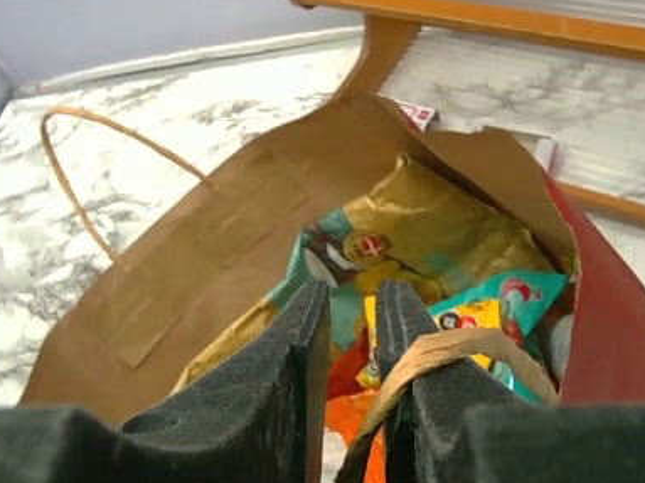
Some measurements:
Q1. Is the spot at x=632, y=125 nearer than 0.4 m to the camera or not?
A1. no

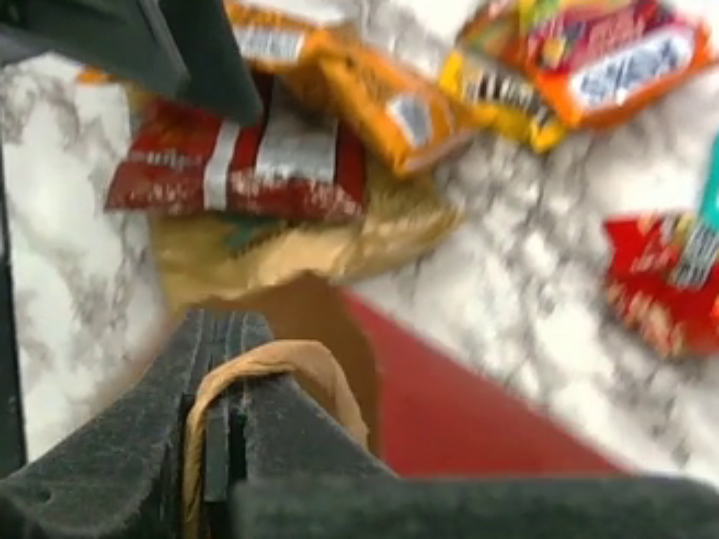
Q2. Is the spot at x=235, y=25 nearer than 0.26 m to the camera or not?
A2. no

